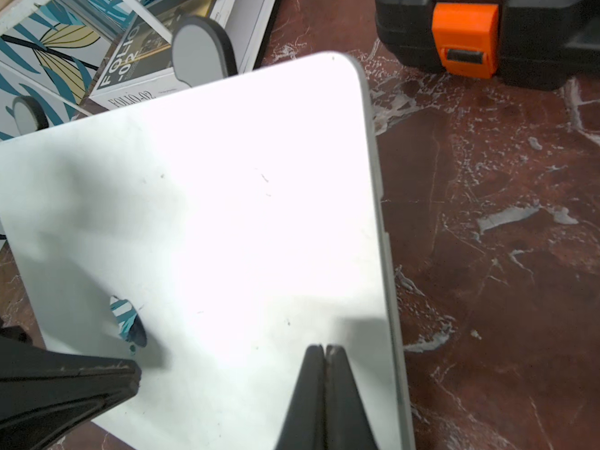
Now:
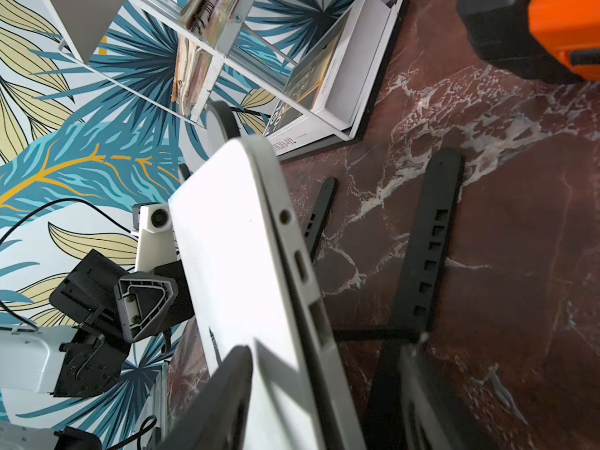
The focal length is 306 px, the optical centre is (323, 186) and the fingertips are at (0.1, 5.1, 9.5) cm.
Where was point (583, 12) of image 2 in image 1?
[467, 23]
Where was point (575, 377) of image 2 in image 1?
[450, 257]
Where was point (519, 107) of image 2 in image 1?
[399, 86]
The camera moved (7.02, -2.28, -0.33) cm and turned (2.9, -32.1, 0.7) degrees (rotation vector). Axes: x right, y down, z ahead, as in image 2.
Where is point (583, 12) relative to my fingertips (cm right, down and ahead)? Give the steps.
Match in image 1: (467, 23)
Lens distortion: small
Without the rotation = (467, 23) rotated by (-2.9, 32.1, -0.7) degrees = (780, -59)
Disparity in x = 780 − 583 = 197 px
Pixels from centre = 780 − 323 = 457 px
Depth = (focal length × move right − pixels from centre × move ahead) / disparity = (306 × 7.02 − 457 × (-0.33)) / 197 = (2148.12 − (-150.81)) / 197 = 2298.93 / 197 = 11.7 cm
Right of the camera ≈ 10.0 cm
Down from the camera ≈ -6.2 cm
From the fingertips = (right, down, depth) − fingertips = (10.0, -6.2, 11.7) − (0.1, 5.1, 9.5) = (9.9, -11.3, 2.2) cm
Between the fingers? no
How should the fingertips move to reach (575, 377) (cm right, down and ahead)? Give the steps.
Match in image 1: (450, 257)
Lens distortion: small
Without the rotation = (450, 257) rotated by (-2.9, 32.1, -0.7) degrees = (763, 319)
Disparity in x = 763 − 575 = 188 px
Pixels from centre = 763 − 323 = 440 px
Depth = (focal length × move right − pixels from centre × move ahead) / disparity = (306 × 7.02 − 440 × (-0.33)) / 188 = (2148.12 − (-145.2)) / 188 = 2293.32 / 188 = 12.2 cm
Right of the camera ≈ 10.1 cm
Down from the camera ≈ 7.1 cm
From the fingertips = (right, down, depth) − fingertips = (10.1, 7.1, 12.2) − (0.1, 5.1, 9.5) = (10.0, 2.0, 2.7) cm
Between the fingers? no
